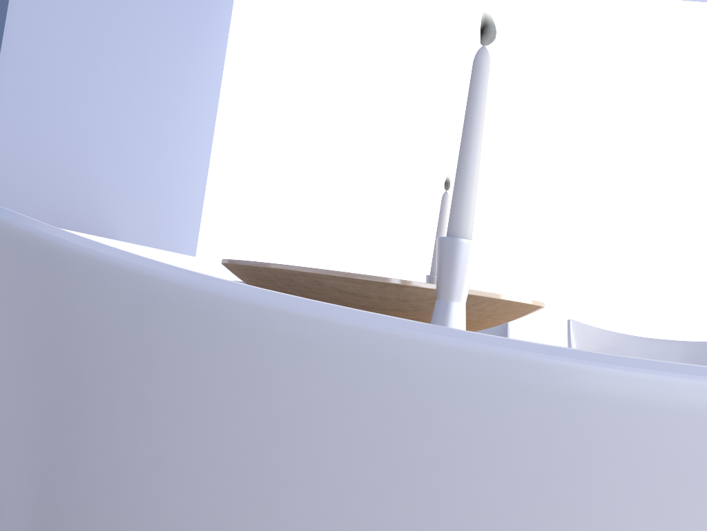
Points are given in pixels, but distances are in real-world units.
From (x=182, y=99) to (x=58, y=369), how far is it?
3200mm

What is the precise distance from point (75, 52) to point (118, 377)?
2371mm

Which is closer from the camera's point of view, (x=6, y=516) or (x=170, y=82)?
(x=6, y=516)

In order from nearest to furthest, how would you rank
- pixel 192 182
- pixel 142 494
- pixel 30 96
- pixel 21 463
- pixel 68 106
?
pixel 142 494
pixel 21 463
pixel 30 96
pixel 68 106
pixel 192 182

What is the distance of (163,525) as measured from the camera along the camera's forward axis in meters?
0.18

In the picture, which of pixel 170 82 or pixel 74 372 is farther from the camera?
pixel 170 82

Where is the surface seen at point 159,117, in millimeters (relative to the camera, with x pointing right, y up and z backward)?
(-931, 709, -2933)

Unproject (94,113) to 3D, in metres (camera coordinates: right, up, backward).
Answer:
(-1.01, 0.59, -2.38)

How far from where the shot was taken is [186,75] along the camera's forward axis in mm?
3175

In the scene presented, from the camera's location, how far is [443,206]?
52.4 inches

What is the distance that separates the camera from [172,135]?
122 inches

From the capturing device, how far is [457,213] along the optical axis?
569 mm

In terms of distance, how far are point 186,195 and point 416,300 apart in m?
2.86

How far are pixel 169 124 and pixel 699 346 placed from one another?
2501mm

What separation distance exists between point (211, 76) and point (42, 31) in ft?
5.08

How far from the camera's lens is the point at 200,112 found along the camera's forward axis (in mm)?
3429

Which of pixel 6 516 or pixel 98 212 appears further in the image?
pixel 98 212

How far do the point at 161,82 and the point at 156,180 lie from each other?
47 centimetres

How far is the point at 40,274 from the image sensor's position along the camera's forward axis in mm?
202

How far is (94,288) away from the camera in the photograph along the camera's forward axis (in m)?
0.19

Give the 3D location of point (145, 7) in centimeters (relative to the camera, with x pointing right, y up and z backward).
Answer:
(-91, 112, -267)

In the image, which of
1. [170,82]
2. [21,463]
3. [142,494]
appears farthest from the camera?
[170,82]

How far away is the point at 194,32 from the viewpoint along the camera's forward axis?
321cm
